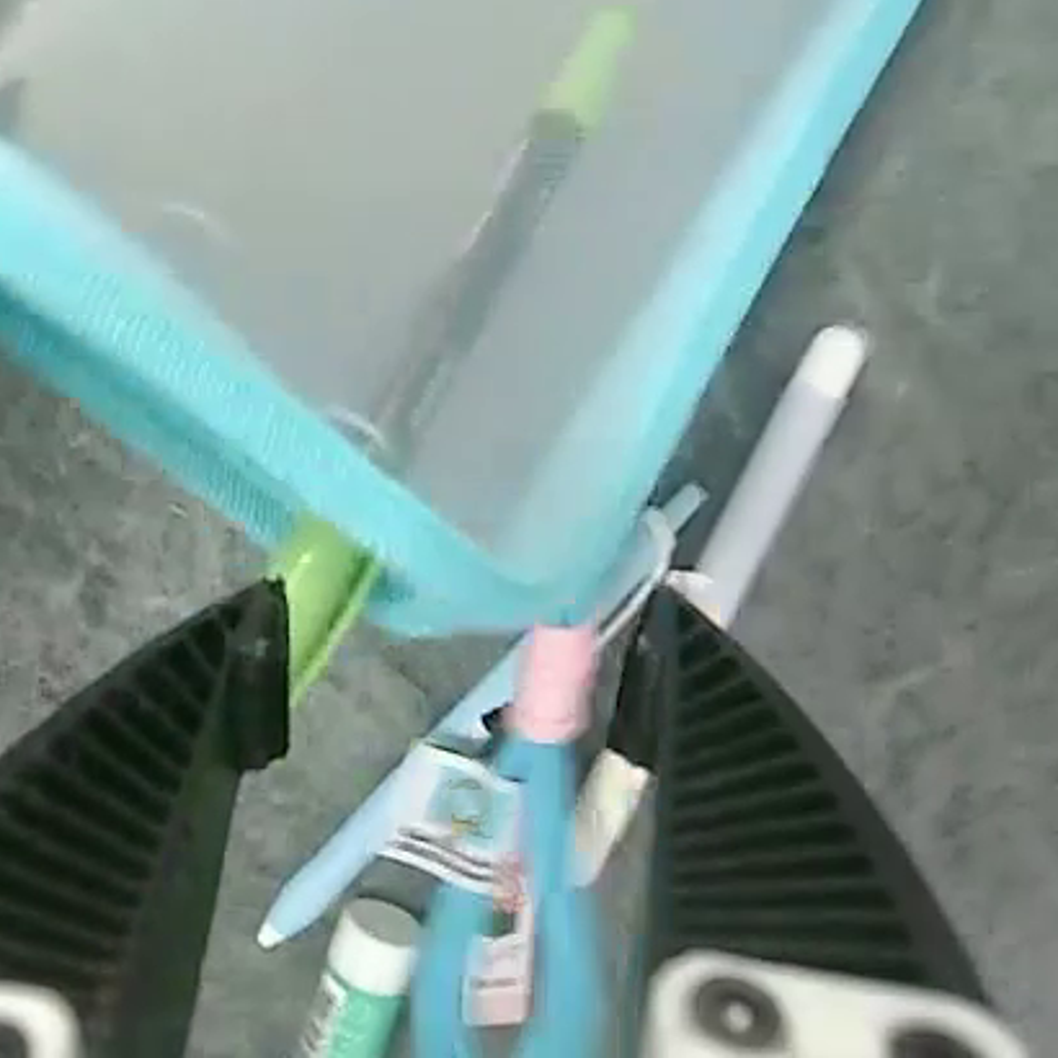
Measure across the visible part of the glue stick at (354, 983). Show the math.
Actual size: about 2.0 cm
Endpoints: (323, 973), (402, 998)
Size in the image = sqrt((402 - 323)^2 + (998 - 973)^2) = 83 px
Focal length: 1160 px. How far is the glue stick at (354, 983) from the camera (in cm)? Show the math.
Distance from the camera = focal length * actual size / size in the image = 1160 * 2.0 / 83 = 28.0 cm
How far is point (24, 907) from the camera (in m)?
0.086
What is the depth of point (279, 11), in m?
0.237
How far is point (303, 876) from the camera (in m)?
0.277
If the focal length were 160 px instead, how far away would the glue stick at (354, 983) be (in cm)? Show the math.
Distance from the camera = focal length * actual size / size in the image = 160 * 2.0 / 83 = 3.9 cm
